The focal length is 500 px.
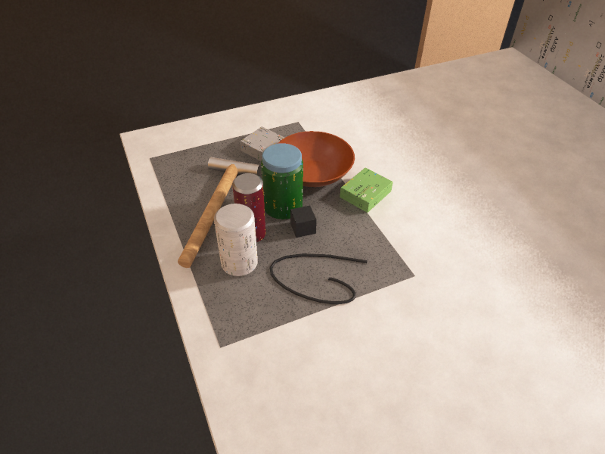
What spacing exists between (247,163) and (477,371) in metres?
0.605

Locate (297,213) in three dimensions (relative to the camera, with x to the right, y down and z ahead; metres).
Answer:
(-0.009, -0.026, 0.954)

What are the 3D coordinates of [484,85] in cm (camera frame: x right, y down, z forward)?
(49.1, -38.1, 136.2)

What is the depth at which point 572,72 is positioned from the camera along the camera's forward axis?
1352 millimetres

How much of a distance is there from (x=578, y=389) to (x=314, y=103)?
2.832 feet

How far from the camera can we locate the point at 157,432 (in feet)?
4.375

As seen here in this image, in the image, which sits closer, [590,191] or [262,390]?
[262,390]

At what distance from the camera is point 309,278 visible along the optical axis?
2.942ft

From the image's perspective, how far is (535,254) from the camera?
0.943 metres

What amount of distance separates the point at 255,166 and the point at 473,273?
487mm

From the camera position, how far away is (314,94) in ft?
4.329

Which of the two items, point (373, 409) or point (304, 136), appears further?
point (304, 136)

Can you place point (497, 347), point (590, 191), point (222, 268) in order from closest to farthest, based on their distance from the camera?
1. point (497, 347)
2. point (222, 268)
3. point (590, 191)

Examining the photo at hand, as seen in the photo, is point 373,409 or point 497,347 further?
point 497,347

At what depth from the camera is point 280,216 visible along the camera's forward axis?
983mm

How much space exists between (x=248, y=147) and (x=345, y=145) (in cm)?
21.6

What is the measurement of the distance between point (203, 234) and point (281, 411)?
1.194 feet

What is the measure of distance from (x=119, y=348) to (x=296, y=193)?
0.878 meters

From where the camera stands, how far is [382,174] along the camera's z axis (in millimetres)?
1099

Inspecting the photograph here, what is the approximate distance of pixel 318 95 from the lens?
131.7 centimetres

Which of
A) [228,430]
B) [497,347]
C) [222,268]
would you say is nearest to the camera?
[228,430]

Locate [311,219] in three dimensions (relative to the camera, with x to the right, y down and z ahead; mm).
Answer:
(16, -15, 943)

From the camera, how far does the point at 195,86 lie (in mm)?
2537
